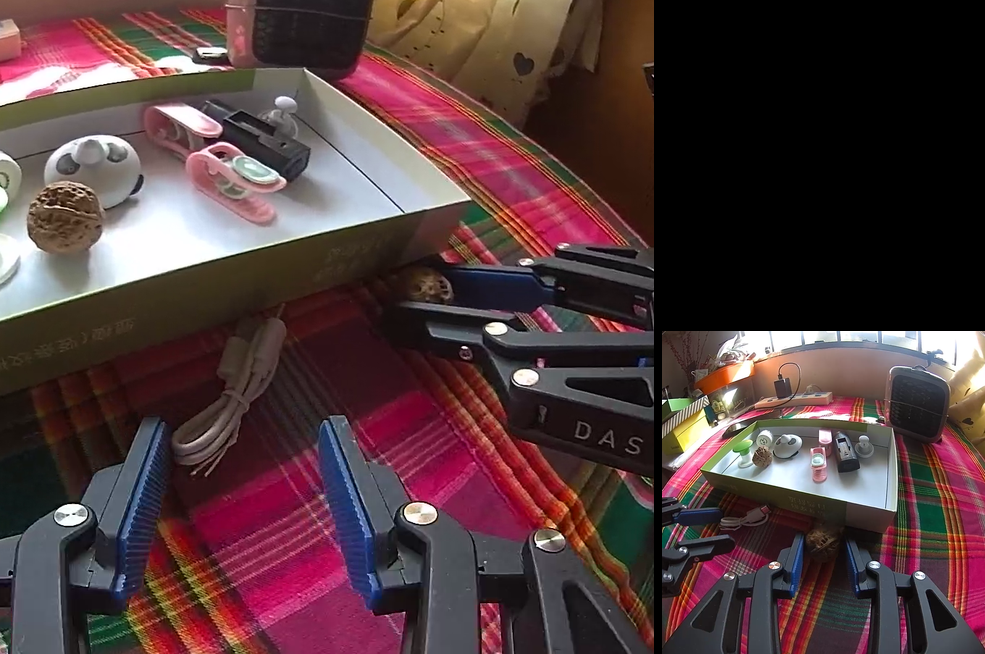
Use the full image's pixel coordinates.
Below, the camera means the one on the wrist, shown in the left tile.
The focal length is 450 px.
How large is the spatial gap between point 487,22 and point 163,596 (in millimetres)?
866

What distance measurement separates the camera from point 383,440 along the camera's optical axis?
15.2 cm

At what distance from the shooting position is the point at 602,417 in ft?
0.318

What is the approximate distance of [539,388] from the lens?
0.109 m

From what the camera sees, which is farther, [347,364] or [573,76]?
[573,76]

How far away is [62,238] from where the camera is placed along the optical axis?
0.140m

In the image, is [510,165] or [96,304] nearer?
[96,304]

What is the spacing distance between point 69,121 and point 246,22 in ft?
0.544

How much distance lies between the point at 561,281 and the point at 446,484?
0.095 m

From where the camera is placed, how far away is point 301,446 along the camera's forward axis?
0.464 ft

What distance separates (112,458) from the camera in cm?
11.9

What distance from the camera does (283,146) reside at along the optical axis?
0.211 metres

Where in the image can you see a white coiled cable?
(236,395)

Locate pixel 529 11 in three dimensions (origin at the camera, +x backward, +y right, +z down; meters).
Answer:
(-0.660, 0.439, -0.605)

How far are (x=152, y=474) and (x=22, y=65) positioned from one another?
373mm

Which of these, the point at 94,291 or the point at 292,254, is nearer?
the point at 94,291

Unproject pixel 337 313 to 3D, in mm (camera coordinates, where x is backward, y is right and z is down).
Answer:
(-181, 4, -5)

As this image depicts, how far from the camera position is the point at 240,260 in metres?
0.135
